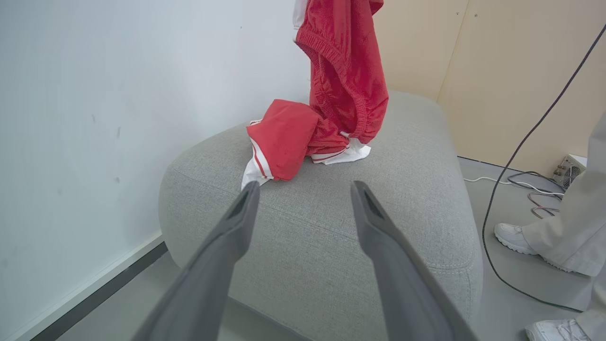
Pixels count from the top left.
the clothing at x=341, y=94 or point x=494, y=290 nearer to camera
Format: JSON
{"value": "clothing at x=341, y=94"}
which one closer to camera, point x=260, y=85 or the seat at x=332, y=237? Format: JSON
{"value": "seat at x=332, y=237"}
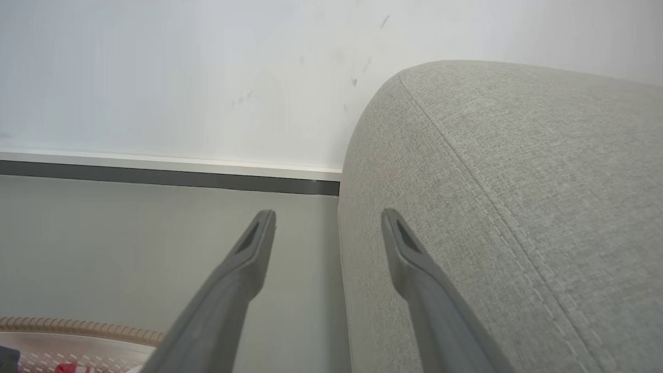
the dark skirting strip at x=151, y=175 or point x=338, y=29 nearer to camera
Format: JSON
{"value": "point x=338, y=29"}
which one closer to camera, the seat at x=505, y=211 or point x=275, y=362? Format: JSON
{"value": "seat at x=505, y=211"}
